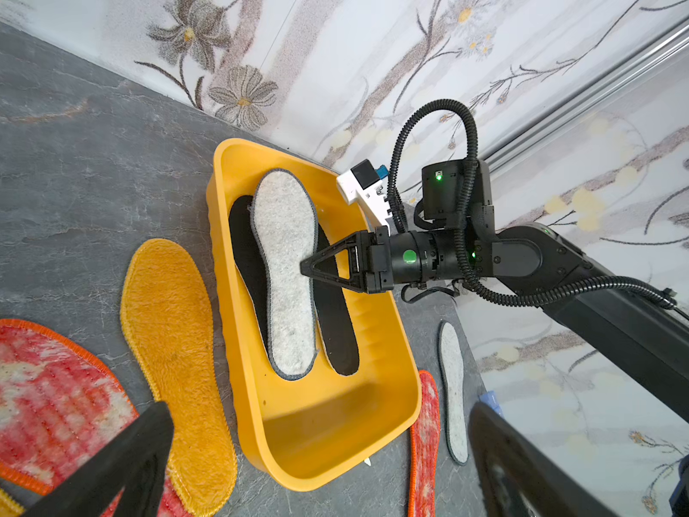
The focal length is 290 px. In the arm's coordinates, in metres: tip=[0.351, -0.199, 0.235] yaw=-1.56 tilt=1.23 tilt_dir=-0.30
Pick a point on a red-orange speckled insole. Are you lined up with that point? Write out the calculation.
Red-orange speckled insole: pixel (36, 404)
Where the gripper would land if lowered vertically: (146, 459)
Error right in the picture ≈ -0.079 m
Error up in the picture ≈ 0.026 m
Picture right, in the arm's axes = (cos(yaw), sin(yaw)) = (cos(-1.56), sin(-1.56)) = (0.011, -1.000)
Picture up, in the arm's axes = (-sin(yaw), cos(yaw)) = (1.000, 0.011)
Move = error right · picture right + error up · picture up = -0.079 · (0.011, -1.000) + 0.026 · (1.000, 0.011) = (0.025, 0.079) m
Target = tip + move = (0.351, -0.199) + (0.025, 0.079) = (0.376, -0.120) m
Length of the move = √(0.025² + 0.079²) = 0.083 m
Lined up (within 0.02 m)? 0.083 ≥ 0.02, so no
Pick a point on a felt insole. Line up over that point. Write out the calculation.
Felt insole: pixel (165, 302)
Where the gripper would land if lowered vertically: (146, 459)
Error right in the picture ≈ -0.024 m (measured parallel to the ground, though from here the point appears right of the landing spot)
Error up in the picture ≈ 0.117 m
Picture right, in the arm's axes = (cos(yaw), sin(yaw)) = (cos(-1.56), sin(-1.56)) = (0.011, -1.000)
Picture up, in the arm's axes = (-sin(yaw), cos(yaw)) = (1.000, 0.011)
Move = error right · picture right + error up · picture up = -0.024 · (0.011, -1.000) + 0.117 · (1.000, 0.011) = (0.117, 0.025) m
Target = tip + move = (0.351, -0.199) + (0.117, 0.025) = (0.468, -0.174) m
Length of the move = √(0.117² + 0.025²) = 0.120 m
Lined up before the move (within 0.02 m)? 0.120 ≥ 0.02, so no
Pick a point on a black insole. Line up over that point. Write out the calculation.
Black insole: pixel (329, 298)
Where the gripper would land if lowered vertically: (146, 459)
Error right in the picture ≈ 0.178 m
Error up in the picture ≈ 0.188 m
Picture right, in the arm's axes = (cos(yaw), sin(yaw)) = (cos(-1.56), sin(-1.56)) = (0.011, -1.000)
Picture up, in the arm's axes = (-sin(yaw), cos(yaw)) = (1.000, 0.011)
Move = error right · picture right + error up · picture up = 0.178 · (0.011, -1.000) + 0.188 · (1.000, 0.011) = (0.190, -0.176) m
Target = tip + move = (0.351, -0.199) + (0.190, -0.176) = (0.541, -0.375) m
Length of the move = √(0.190² + (-0.176)²) = 0.259 m
Lined up before the move (within 0.02 m)? 0.259 ≥ 0.02, so no
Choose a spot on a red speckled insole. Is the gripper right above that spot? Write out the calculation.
Red speckled insole: pixel (426, 426)
Where the gripper would land if lowered vertically: (146, 459)
Error right in the picture ≈ 0.390 m
Error up in the picture ≈ 0.055 m
Picture right, in the arm's axes = (cos(yaw), sin(yaw)) = (cos(-1.56), sin(-1.56)) = (0.011, -1.000)
Picture up, in the arm's axes = (-sin(yaw), cos(yaw)) = (1.000, 0.011)
Move = error right · picture right + error up · picture up = 0.390 · (0.011, -1.000) + 0.055 · (1.000, 0.011) = (0.059, -0.389) m
Target = tip + move = (0.351, -0.199) + (0.059, -0.389) = (0.410, -0.588) m
Length of the move = √(0.059² + (-0.389)²) = 0.393 m
Lined up (within 0.02 m)? 0.393 ≥ 0.02, so no
